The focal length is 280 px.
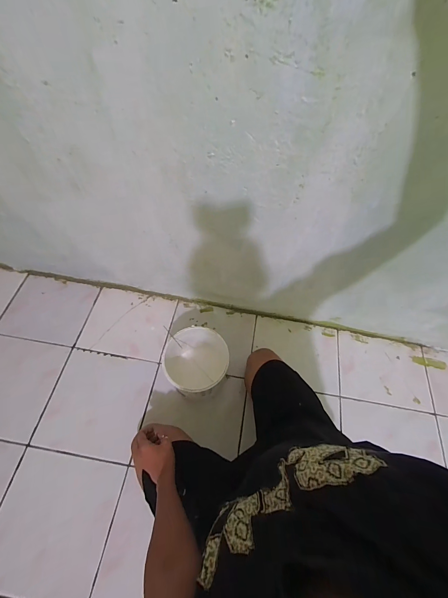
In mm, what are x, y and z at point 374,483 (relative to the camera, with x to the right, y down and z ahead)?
(195, 240, 359)

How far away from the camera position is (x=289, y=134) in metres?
0.462

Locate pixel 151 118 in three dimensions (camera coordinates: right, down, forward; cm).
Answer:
(-13.0, -32.2, 49.4)

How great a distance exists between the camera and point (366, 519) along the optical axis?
0.352 m

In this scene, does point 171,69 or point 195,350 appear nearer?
point 171,69

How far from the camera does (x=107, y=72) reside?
436 mm

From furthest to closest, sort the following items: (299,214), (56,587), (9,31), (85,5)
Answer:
(56,587), (299,214), (9,31), (85,5)

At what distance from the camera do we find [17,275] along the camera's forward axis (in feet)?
3.624

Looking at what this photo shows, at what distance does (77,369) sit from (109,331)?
162mm

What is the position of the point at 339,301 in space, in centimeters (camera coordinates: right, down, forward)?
(37.0, 0.7, 88.2)

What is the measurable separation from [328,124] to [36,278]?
3.680ft

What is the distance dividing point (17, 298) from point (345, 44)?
1.208 m

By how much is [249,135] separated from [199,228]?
0.896 ft

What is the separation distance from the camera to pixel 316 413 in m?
0.646

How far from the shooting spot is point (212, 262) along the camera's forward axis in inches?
32.60

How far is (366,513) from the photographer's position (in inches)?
13.95

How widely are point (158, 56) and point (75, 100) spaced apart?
181 millimetres

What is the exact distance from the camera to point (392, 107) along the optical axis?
0.402 meters

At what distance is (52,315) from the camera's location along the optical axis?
1029 mm

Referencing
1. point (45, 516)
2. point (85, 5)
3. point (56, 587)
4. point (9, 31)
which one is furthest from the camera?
point (45, 516)

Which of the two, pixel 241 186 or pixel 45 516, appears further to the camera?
pixel 45 516

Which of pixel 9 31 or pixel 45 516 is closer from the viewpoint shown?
pixel 9 31

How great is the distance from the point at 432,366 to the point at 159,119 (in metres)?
1.127
